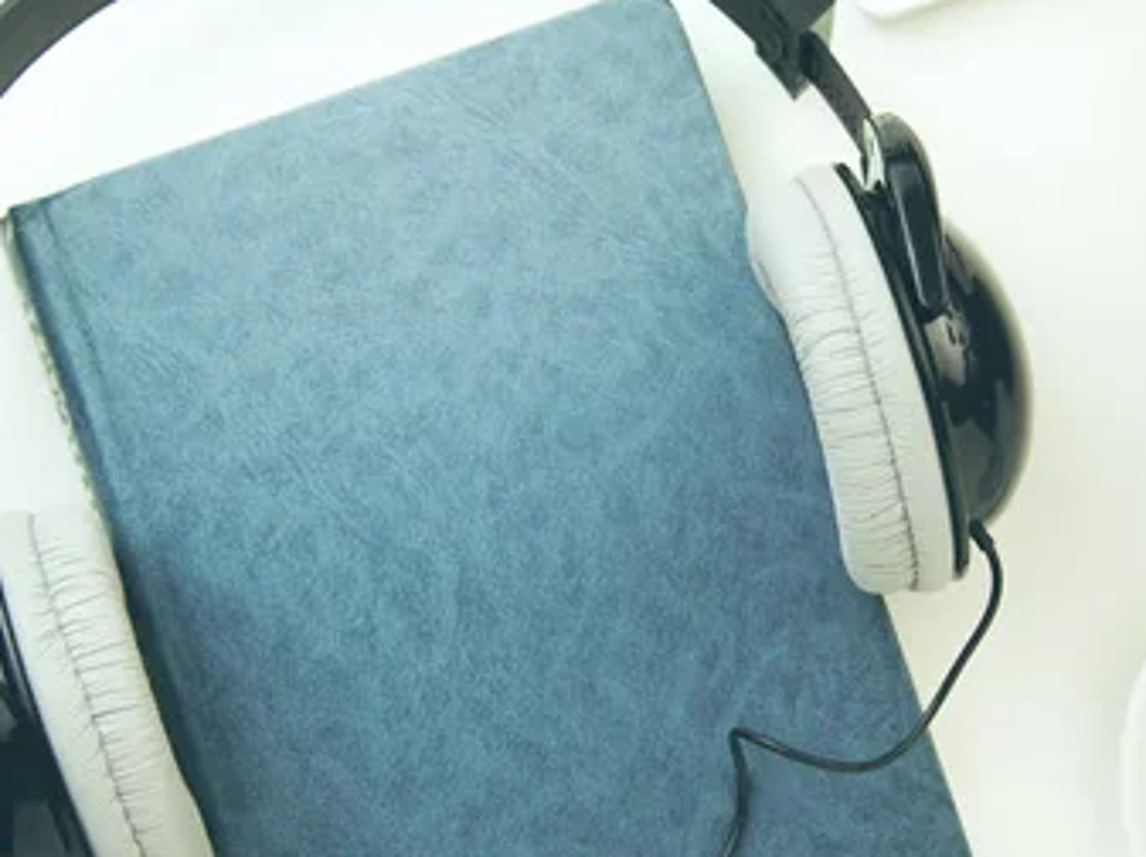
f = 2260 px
Find the depth of the blue book cover at 477,535.
[A] 822 millimetres
[B] 500 millimetres
[C] 304 millimetres
[D] 185 millimetres

[B]

Distance, the headphone ear cushion at 858,382 to the headphone at 56,586?
[A] 164 millimetres
[B] 102 millimetres

[A]

Distance of pixel 913,283 relative to the blue book cover at 477,535?
[A] 119 millimetres
[B] 257 millimetres

[A]

Can you tell how far pixel 263,236 is from the camera?
[A] 290 millimetres
[B] 504 millimetres

[B]

